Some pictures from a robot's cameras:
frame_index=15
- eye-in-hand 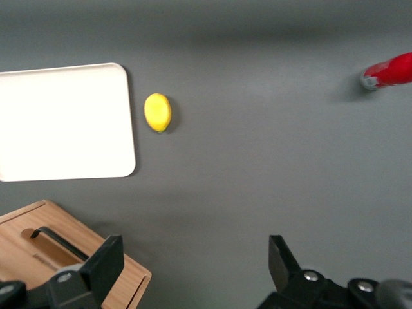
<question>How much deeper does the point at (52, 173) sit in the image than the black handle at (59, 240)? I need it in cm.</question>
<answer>12 cm</answer>
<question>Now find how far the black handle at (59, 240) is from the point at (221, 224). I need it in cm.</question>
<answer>36 cm</answer>
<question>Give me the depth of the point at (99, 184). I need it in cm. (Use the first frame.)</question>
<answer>63 cm</answer>
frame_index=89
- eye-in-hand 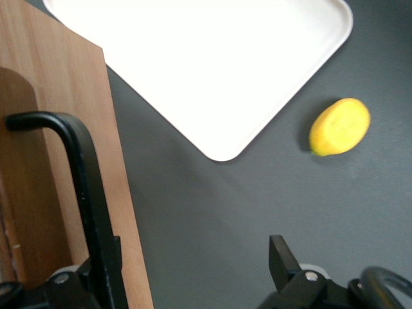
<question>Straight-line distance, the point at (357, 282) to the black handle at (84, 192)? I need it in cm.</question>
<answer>11 cm</answer>
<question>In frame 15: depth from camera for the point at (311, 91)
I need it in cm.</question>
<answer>56 cm</answer>
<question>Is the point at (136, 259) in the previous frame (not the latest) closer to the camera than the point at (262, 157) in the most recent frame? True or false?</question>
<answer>false</answer>
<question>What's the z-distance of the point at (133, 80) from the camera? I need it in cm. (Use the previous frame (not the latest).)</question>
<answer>58 cm</answer>
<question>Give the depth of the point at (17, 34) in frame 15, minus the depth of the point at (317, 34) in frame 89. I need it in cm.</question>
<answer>25 cm</answer>
